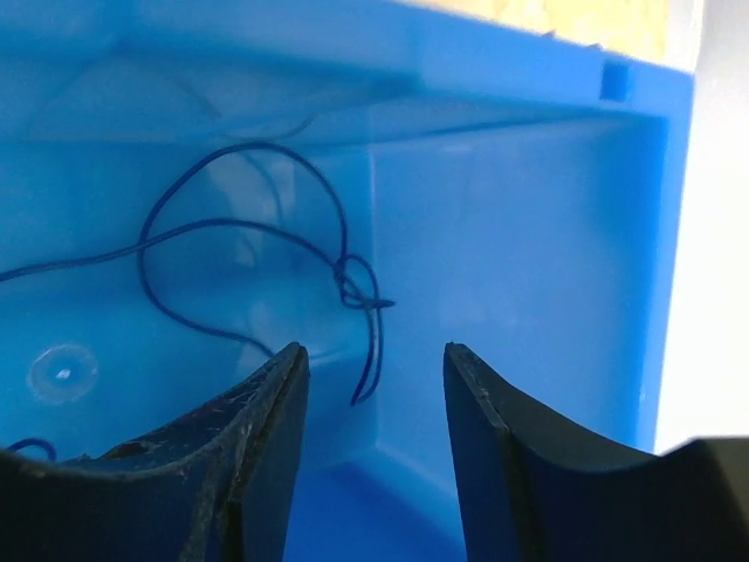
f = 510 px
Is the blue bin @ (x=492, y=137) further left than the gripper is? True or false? False.
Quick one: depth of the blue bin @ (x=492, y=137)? It's about 14.4 centimetres away.
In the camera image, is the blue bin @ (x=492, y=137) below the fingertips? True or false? False.
